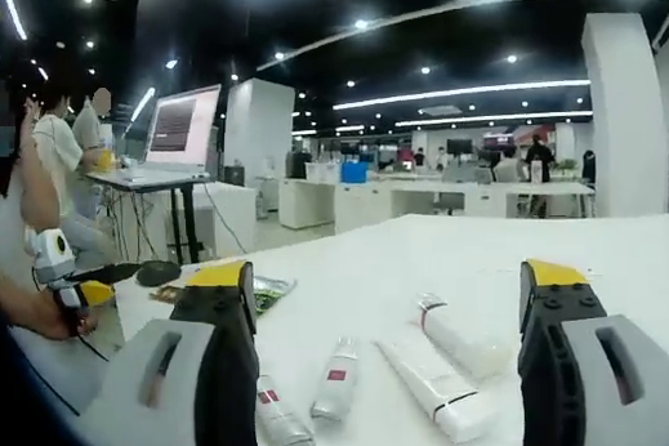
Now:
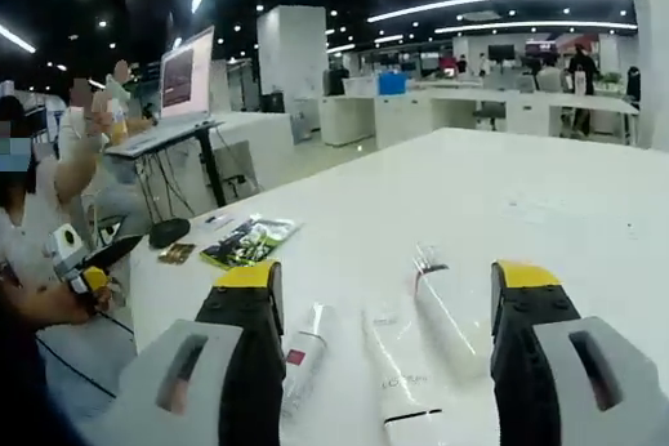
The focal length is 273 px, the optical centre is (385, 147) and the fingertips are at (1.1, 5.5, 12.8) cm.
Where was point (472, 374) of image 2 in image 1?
[487, 374]
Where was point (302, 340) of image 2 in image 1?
[340, 362]
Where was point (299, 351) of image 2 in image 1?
[339, 370]
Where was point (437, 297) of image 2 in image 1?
[446, 321]
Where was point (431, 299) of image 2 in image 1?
[438, 326]
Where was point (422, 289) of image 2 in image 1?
[428, 321]
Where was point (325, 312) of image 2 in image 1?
[353, 340]
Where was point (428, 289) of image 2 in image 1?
[435, 319]
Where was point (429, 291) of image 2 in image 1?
[436, 321]
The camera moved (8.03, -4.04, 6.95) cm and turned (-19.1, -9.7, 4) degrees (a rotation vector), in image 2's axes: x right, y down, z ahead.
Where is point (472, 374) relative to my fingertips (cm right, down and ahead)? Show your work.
In image 1: (487, 374)
Lens distortion: large, but it has little effect on this depth
With the camera's turn undone = (487, 374) rotated by (19.1, 9.7, -4) degrees = (530, 253)
Shift in y = 253 - 374 = -121 px
Pixels from centre = 253 - 147 = 106 px
Depth = (focal length * move down - pixels from centre * move ahead) / shift = (273 * (-4.04) - 106 * 6.95) / (-121) = (-1102.92 - 736.7) / (-121) = -1839.62 / (-121) = 15.2 cm
Right of the camera ≈ 6.9 cm
Down from the camera ≈ 18.0 cm
From the fingertips = (right, down, depth) - fingertips = (6.9, 18.0, 15.2) - (1.1, 5.5, 12.8) = (5.8, 12.5, 2.4) cm
Is that point where the fingertips would close? no
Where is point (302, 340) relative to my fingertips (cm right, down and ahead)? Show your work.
In image 1: (340, 362)
Lens distortion: large, but it has little effect on this depth
With the camera's turn undone = (340, 362) rotated by (19.1, 9.7, -4) degrees = (400, 241)
Shift in y = 241 - 340 = -99 px
Pixels from centre = 241 - 147 = 94 px
Depth = (focal length * move down - pixels from centre * move ahead) / shift = (273 * (-4.04) - 94 * 6.95) / (-99) = (-1102.92 - 653.3) / (-99) = -1756.22 / (-99) = 17.7 cm
Right of the camera ≈ -6.9 cm
Down from the camera ≈ 16.1 cm
From the fingertips = (right, down, depth) - fingertips = (-6.9, 16.1, 17.7) - (1.1, 5.5, 12.8) = (-8.0, 10.6, 4.9) cm
Is that point where the fingertips would close? no
